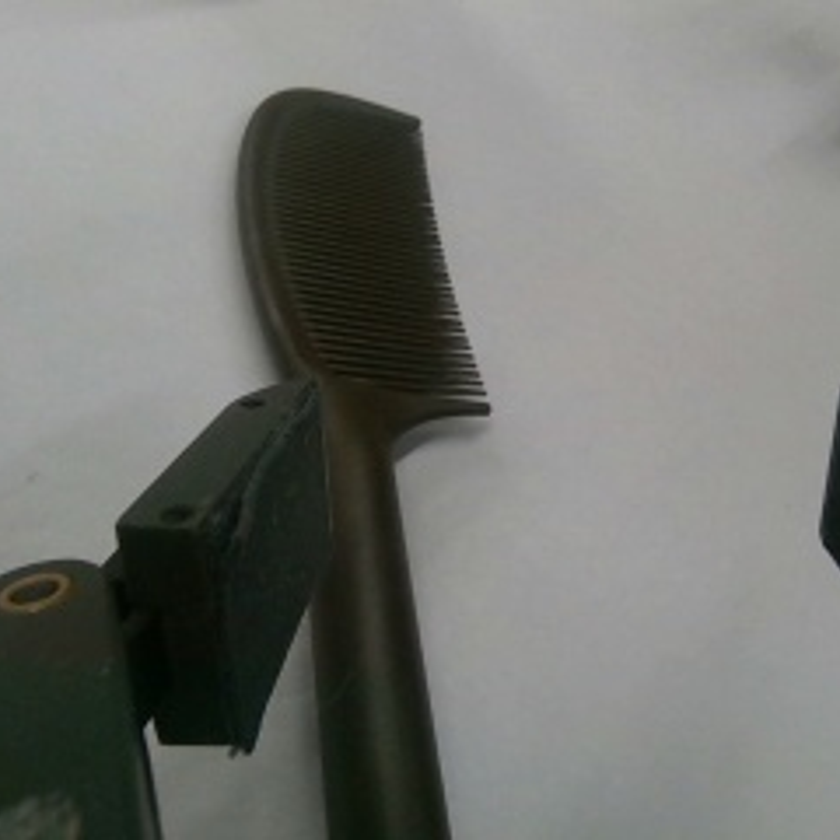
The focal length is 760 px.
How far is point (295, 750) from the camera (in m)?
0.13
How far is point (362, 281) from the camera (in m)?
0.18
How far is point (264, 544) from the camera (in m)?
0.08
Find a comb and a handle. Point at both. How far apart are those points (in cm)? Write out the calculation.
Comb: at (344, 253), depth: about 18.3 cm
Handle: at (379, 747), depth: about 12.2 cm
Gap in the image plane: about 9.4 cm
Depth gap = 18.3 - 12.2 = 6.1 cm
Straight-line distance = sqrt(gap in the image plane^2 + depth gap^2) = sqrt(9.4^2 + 6.1^2) = 11.2 cm
